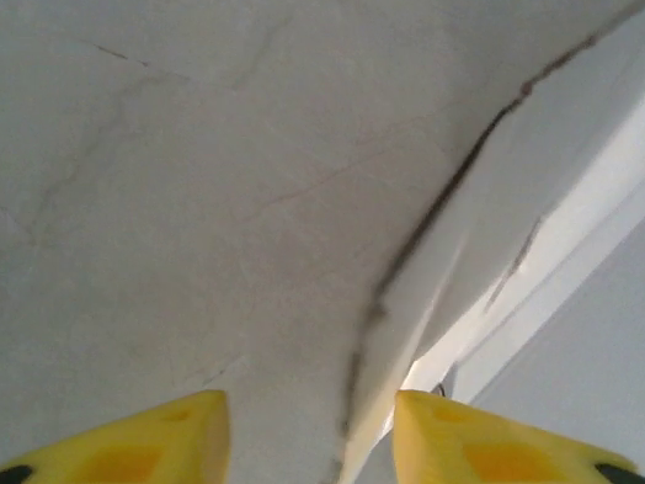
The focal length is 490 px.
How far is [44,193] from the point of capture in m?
0.15

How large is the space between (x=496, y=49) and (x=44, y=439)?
23.3 cm

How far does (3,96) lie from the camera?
0.15 metres

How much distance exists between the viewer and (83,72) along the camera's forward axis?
6.13 inches

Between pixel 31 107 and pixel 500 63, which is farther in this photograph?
pixel 500 63

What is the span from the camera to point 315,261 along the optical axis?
17.8 centimetres

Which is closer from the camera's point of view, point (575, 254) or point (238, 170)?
point (238, 170)

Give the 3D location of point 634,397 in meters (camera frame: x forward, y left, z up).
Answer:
(0.228, -0.145, -0.072)

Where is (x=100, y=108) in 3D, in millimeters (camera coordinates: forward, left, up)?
(156, 74, 44)

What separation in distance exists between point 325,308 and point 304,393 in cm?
3.1

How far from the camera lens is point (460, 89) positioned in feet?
0.69

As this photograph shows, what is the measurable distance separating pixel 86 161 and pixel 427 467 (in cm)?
13.6

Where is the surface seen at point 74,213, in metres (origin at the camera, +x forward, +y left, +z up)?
(0.150, 0.079, 0.009)

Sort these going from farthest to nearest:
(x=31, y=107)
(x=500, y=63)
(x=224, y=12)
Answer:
(x=500, y=63), (x=224, y=12), (x=31, y=107)

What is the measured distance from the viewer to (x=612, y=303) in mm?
228

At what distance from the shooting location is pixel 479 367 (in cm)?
19.6

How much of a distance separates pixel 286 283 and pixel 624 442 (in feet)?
0.57

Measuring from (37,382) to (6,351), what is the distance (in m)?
0.01

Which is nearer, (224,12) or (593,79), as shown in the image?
(224,12)

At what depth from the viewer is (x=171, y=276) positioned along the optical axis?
0.16m

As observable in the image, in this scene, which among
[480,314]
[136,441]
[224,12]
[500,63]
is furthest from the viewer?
[500,63]

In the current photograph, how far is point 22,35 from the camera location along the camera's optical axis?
150 mm

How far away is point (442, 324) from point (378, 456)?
0.181ft
